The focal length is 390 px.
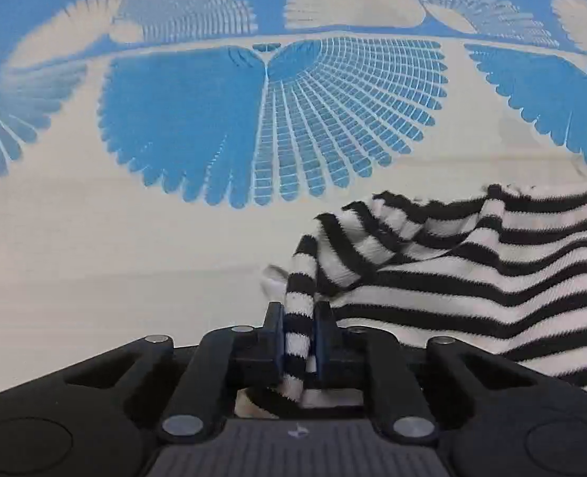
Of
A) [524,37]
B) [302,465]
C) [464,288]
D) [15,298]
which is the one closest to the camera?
[302,465]

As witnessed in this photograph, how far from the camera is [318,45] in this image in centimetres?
28.3

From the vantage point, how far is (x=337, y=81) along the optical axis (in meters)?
0.262

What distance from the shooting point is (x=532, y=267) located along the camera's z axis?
0.555 ft

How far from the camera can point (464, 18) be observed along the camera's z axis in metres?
0.307

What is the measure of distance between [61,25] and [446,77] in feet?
1.296

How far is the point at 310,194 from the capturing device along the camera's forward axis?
8.53 inches

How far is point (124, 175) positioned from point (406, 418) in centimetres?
21.8

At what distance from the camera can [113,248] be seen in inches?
8.03

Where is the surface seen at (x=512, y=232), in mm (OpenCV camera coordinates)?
(112, -2, 178)

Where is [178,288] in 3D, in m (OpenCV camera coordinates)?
(-0.058, 0.026, 0.193)

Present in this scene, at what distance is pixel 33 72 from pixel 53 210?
7.20 inches

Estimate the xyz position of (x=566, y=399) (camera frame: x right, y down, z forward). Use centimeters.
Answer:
(5.3, 3.3, 5.9)

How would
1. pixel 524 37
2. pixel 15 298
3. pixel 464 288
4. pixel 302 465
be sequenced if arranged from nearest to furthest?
pixel 302 465
pixel 464 288
pixel 15 298
pixel 524 37

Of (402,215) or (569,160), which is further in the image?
(569,160)

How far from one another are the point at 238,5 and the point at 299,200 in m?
0.226

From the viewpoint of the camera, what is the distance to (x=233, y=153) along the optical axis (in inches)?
9.15

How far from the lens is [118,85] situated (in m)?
0.268

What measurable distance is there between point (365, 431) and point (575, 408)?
0.042 metres

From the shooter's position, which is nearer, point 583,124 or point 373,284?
point 373,284

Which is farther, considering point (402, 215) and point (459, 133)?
point (459, 133)

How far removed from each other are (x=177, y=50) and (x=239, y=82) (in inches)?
2.88

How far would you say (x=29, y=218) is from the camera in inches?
8.48
